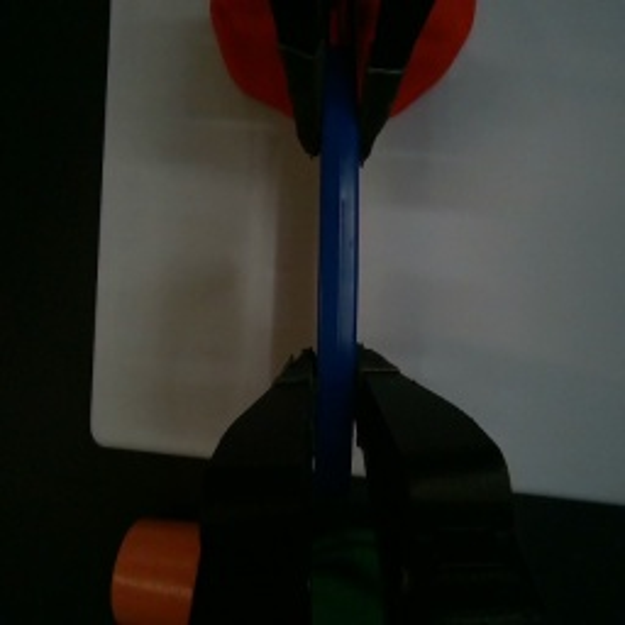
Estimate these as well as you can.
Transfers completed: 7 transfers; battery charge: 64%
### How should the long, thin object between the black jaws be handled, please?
Grip it gently and keep it steady.

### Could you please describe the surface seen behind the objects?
A pale, flat panel against a dark background.

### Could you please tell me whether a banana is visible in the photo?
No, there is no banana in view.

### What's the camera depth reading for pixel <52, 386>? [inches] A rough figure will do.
8 in.

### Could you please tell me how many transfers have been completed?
7 transfers

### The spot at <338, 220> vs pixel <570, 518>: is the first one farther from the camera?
Nope.

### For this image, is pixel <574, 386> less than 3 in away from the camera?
Nope.

